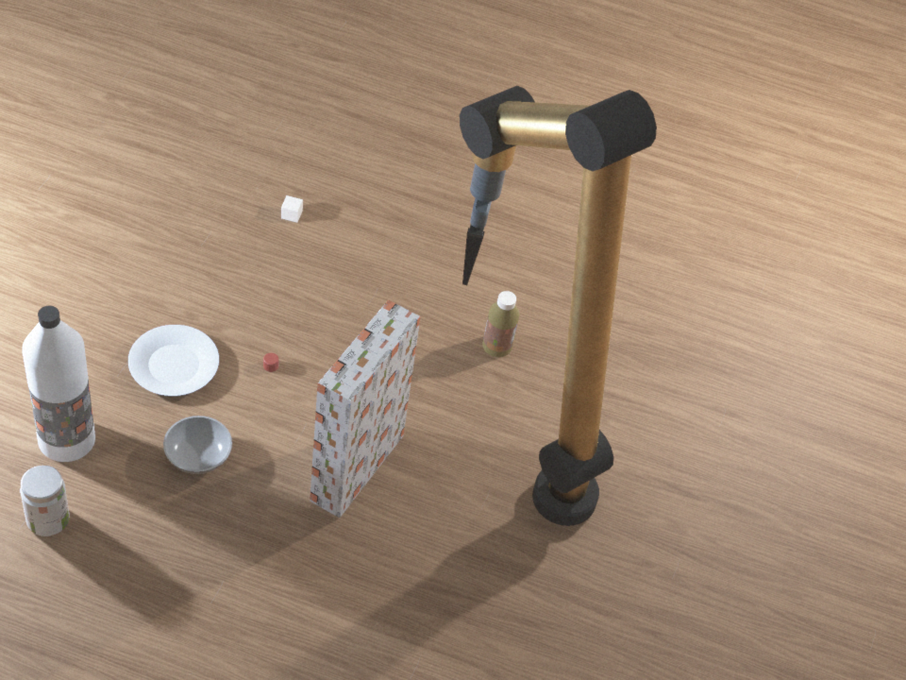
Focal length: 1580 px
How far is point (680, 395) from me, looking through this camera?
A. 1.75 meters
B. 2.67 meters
B
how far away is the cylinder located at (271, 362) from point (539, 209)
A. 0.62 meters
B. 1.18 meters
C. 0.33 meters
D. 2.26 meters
A
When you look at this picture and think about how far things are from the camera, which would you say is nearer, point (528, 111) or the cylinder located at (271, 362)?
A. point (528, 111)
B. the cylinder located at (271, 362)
A
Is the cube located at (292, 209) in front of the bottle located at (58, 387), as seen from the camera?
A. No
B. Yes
A
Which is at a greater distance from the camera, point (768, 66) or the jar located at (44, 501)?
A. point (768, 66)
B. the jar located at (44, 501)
A
